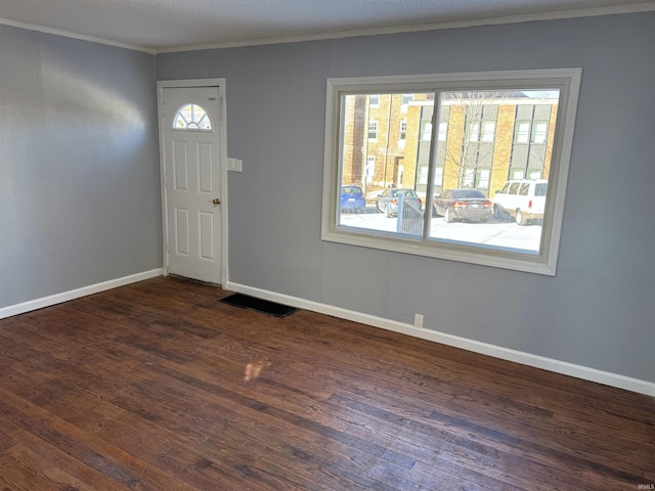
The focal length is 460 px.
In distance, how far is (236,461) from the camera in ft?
7.41

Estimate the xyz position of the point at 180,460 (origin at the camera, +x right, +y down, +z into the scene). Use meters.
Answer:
(-0.72, 1.06, 2.25)

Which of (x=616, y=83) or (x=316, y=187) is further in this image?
(x=316, y=187)

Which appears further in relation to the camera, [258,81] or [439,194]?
[258,81]

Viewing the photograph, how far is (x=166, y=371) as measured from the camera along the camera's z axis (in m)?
3.11

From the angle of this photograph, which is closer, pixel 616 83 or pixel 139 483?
pixel 139 483

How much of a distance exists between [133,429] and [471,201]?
2.71 meters

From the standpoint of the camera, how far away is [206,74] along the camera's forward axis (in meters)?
4.50

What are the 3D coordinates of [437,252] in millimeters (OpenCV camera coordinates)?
(866, 52, 3604)

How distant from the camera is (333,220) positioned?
13.4 ft

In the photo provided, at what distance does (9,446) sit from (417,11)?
3.43 metres

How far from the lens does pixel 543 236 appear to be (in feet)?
10.5

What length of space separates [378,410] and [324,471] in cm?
63

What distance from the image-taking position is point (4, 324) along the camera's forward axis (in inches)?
148

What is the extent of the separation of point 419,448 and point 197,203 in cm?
347

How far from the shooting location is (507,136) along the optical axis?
326 cm

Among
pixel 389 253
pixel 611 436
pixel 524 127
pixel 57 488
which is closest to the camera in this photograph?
pixel 57 488

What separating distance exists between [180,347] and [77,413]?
96 centimetres

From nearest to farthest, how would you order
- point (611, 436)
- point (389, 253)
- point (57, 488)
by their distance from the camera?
1. point (57, 488)
2. point (611, 436)
3. point (389, 253)

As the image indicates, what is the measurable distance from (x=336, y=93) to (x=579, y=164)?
1941 millimetres

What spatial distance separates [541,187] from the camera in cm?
318

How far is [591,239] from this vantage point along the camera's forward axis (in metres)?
3.05

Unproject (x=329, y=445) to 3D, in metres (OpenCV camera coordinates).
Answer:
(0.01, 1.05, 2.41)
